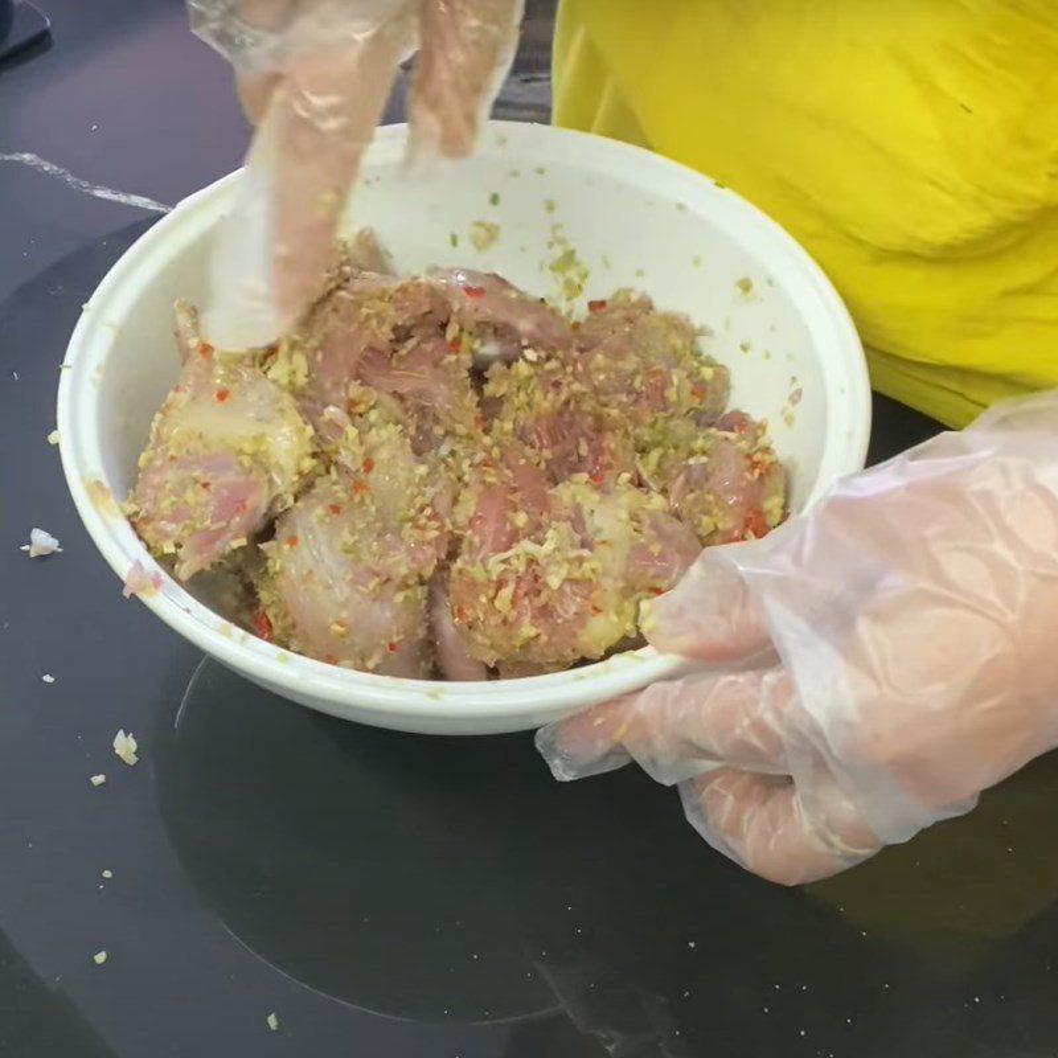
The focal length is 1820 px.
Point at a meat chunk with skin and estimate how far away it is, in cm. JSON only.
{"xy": [361, 556], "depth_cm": 58.6}
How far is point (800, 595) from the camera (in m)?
0.540
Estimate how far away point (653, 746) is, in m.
0.557
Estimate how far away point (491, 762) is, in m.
0.602
